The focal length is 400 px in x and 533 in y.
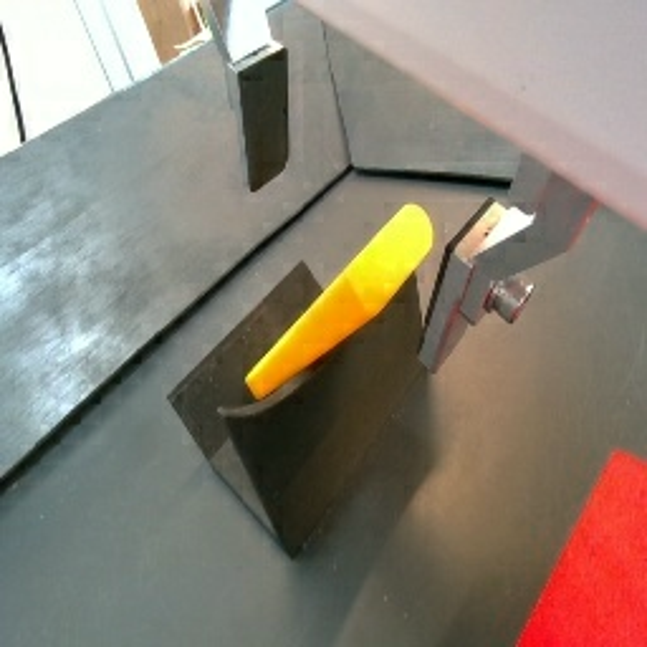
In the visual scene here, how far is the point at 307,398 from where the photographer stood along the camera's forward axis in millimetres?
177

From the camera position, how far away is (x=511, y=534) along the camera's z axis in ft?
0.54

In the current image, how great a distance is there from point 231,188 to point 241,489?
0.900 feet

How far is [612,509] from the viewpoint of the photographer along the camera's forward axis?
0.11 meters

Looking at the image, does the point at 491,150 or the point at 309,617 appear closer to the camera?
the point at 309,617

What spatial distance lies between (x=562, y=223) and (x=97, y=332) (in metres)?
0.35

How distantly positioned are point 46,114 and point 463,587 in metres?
0.56

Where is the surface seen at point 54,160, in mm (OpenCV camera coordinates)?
(-252, -120, 377)

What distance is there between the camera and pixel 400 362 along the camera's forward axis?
22.3cm

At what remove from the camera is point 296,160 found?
1.496ft

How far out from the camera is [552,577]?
0.11 metres

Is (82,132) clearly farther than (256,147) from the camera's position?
Yes

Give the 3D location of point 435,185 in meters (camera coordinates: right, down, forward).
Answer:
(0.117, -0.103, 0.387)

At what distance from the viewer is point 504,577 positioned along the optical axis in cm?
15.6

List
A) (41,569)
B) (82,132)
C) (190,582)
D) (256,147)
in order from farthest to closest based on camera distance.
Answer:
(82,132), (41,569), (190,582), (256,147)

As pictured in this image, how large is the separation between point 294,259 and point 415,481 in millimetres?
230

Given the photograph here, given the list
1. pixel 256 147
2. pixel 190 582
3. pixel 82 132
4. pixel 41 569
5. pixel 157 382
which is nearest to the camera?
pixel 256 147

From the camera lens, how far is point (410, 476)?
19.8 cm

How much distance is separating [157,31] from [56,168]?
7.065ft

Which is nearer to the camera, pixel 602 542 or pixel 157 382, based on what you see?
pixel 602 542

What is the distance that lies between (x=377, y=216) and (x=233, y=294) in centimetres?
15.0

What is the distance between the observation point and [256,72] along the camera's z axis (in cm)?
14.4

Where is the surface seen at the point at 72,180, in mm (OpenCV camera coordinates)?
(-234, -105, 376)
